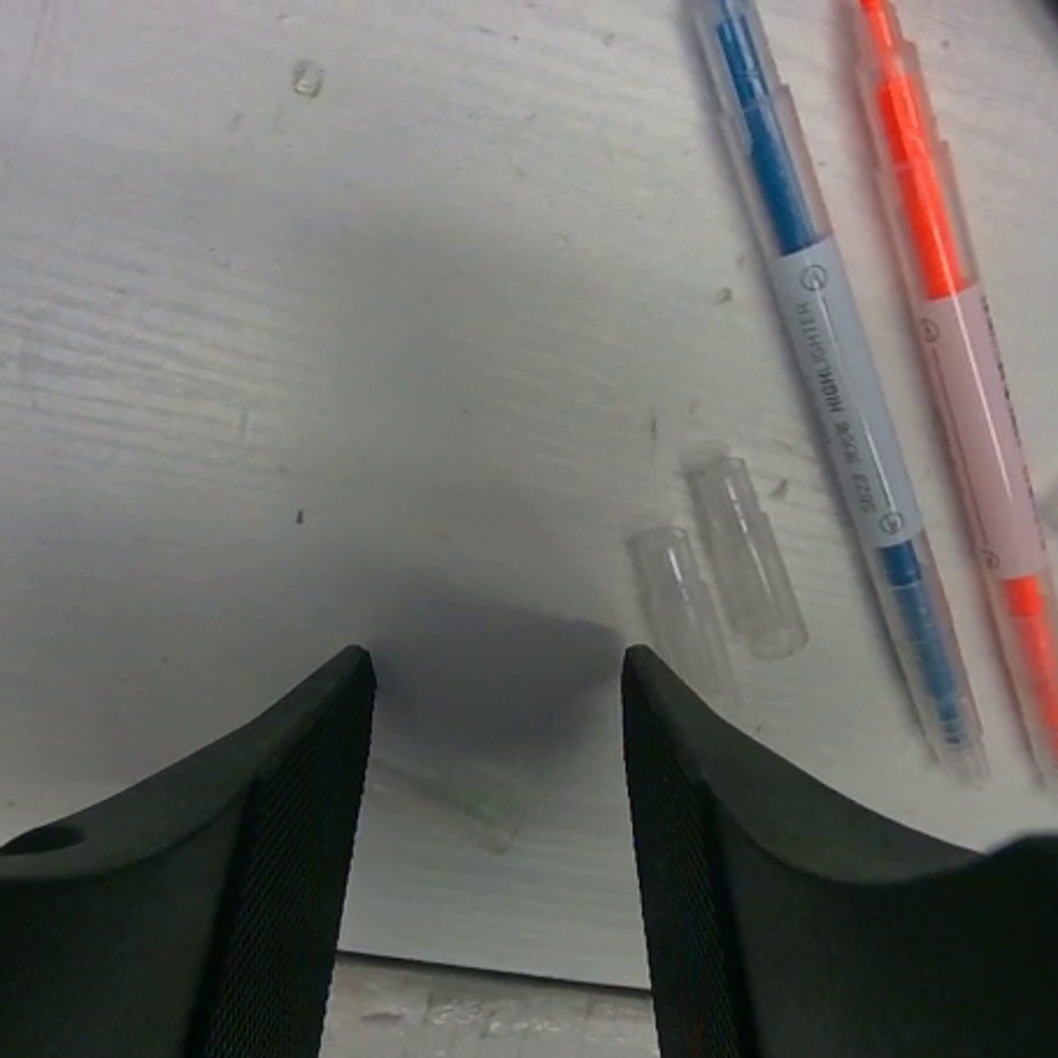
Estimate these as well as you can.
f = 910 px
Measure the straight-line distance from the blue pen @ 766,145 to the white label @ 812,291. Tell me briefly. Approximately 21 mm.
i need the depth for the white label @ 812,291
Tell me briefly. Somewhere near 128 mm.
What's the overall length of the white label @ 812,291? Tell me briefly. 47 mm end to end.
distance camera the blue pen @ 766,145
Answer in a sentence. The depth is 122 mm.
